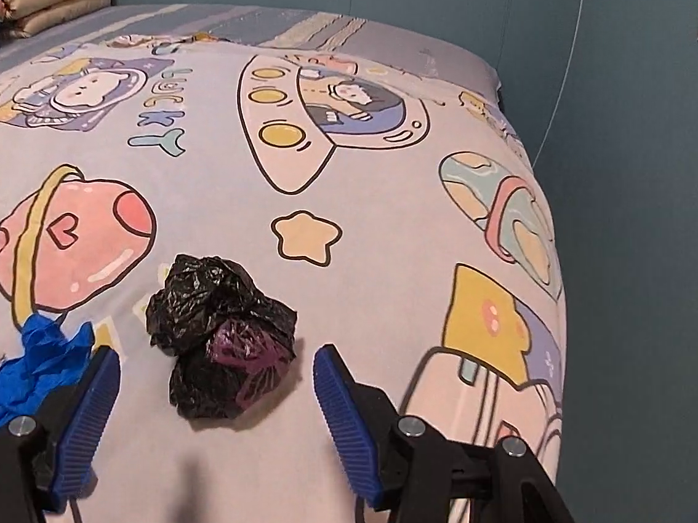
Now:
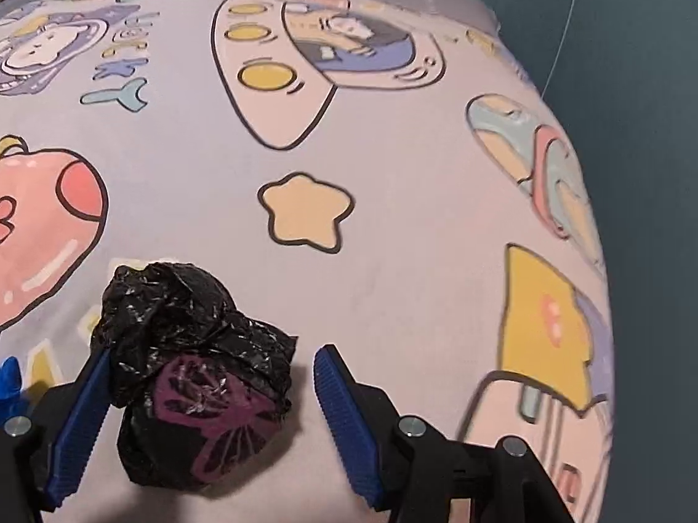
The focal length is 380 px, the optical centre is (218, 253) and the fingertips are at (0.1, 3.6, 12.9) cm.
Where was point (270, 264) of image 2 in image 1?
[278, 271]
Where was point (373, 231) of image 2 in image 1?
[354, 252]
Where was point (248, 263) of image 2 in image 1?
[263, 270]
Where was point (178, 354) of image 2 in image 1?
[228, 318]
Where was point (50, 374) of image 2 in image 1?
[111, 342]
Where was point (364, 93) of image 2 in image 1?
[357, 152]
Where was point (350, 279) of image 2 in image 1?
[335, 283]
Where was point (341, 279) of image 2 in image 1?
[329, 283]
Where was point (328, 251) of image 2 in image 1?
[320, 265]
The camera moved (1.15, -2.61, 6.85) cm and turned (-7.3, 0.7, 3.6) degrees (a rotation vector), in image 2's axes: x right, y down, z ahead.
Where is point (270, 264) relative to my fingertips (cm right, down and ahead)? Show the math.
Same point in image 1: (278, 271)
Lens distortion: small
Without the rotation = (278, 271) rotated by (7.3, -0.7, -3.6) degrees = (273, 219)
Shift in y = 219 - 264 = -45 px
Pixels from centre = 219 - 253 = -34 px
Depth = (focal length * move down - pixels from centre * move ahead) / shift = (380 * (-2.61) - (-34) * 6.85) / (-45) = (-991.8 - (-232.9)) / (-45) = -758.9 / (-45) = 16.9 cm
Right of the camera = (x - centre x) * depth / focal length = (270 - 218) * 16.9 / 380 = 2.3 cm
Down from the camera = (y - centre y) * depth / focal length = (264 - 253) * 16.9 / 380 = 0.5 cm
Offset = (right, down, depth) - fingertips = (2.3, 0.5, 16.9) - (0.1, 3.6, 12.9) = (2.2, -3.1, 4.0) cm
Would closing now pinch that exact spot? no
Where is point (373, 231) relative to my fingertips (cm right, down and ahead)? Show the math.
Same point in image 1: (354, 252)
Lens distortion: small
Without the rotation = (354, 252) rotated by (7.3, -0.7, -3.6) degrees = (348, 195)
Shift in y = 195 - 231 = -36 px
Pixels from centre = 195 - 253 = -58 px
Depth = (focal length * move down - pixels from centre * move ahead) / shift = (380 * (-2.61) - (-58) * 6.85) / (-36) = (-991.8 - (-397.3)) / (-36) = -594.5 / (-36) = 16.5 cm
Right of the camera: about 7.1 cm
Down from the camera: about -1.0 cm
Offset = (right, down, depth) - fingertips = (7.1, -1.0, 16.5) - (0.1, 3.6, 12.9) = (7.0, -4.6, 3.6) cm
Would closing now pinch that exact spot? no
